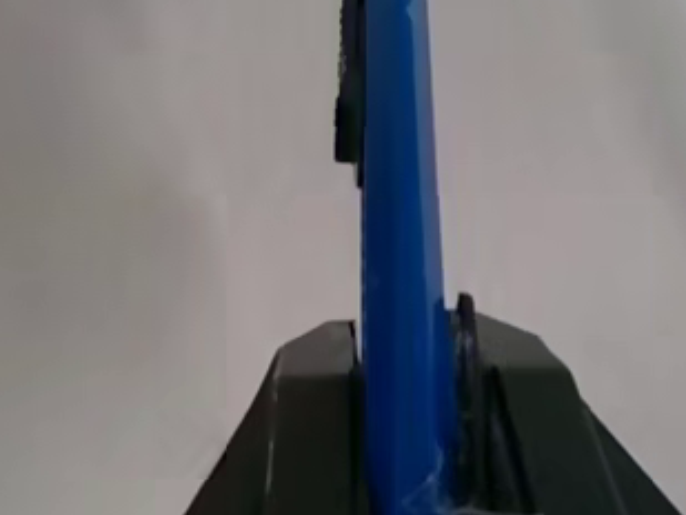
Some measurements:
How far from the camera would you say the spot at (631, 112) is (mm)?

171 millimetres

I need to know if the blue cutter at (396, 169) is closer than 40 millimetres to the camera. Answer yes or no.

No

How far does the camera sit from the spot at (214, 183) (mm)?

152 millimetres

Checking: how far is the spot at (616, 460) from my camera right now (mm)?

67 millimetres

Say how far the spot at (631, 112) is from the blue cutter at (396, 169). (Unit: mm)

113 millimetres

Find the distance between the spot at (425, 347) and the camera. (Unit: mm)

68 millimetres

